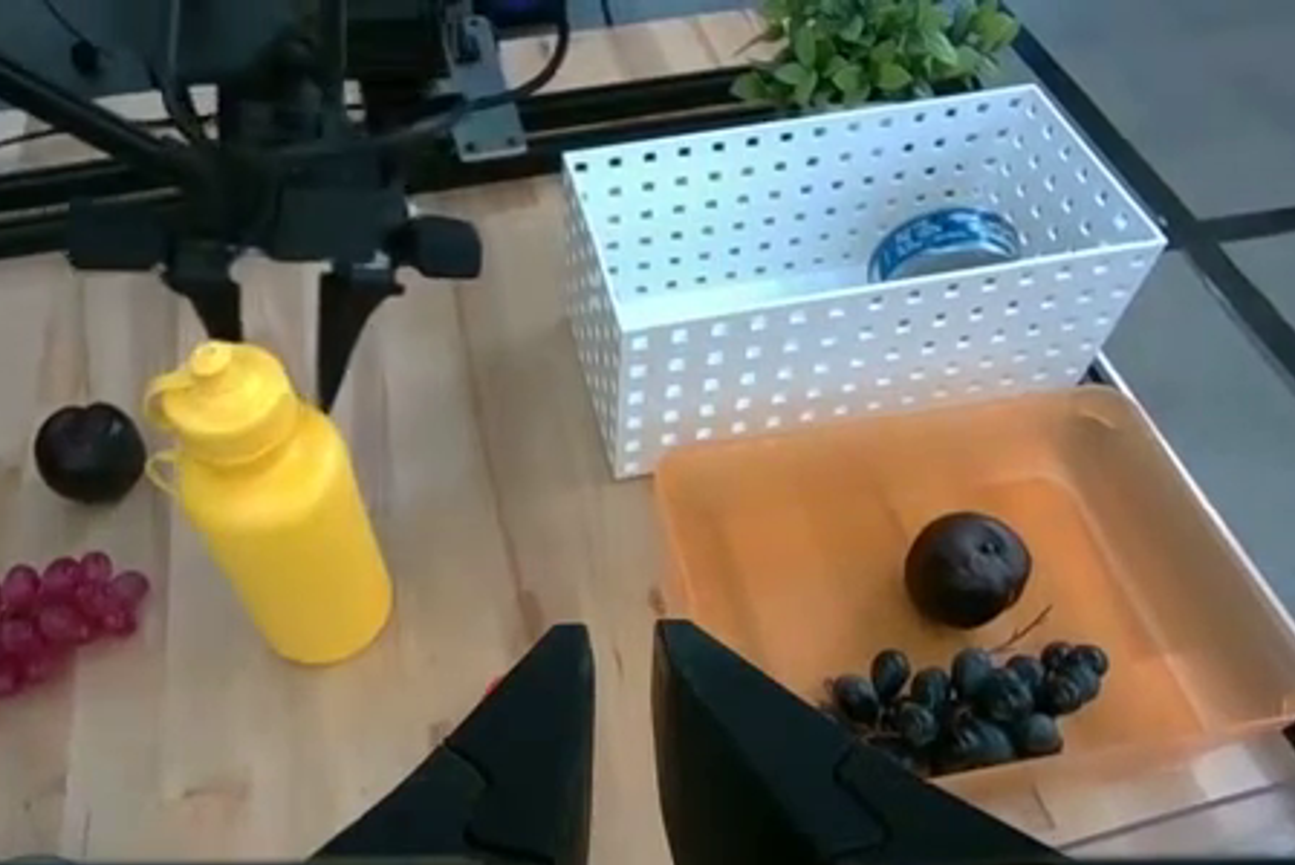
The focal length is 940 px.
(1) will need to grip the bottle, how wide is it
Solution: 2.7 inches
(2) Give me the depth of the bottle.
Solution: 14.5 inches
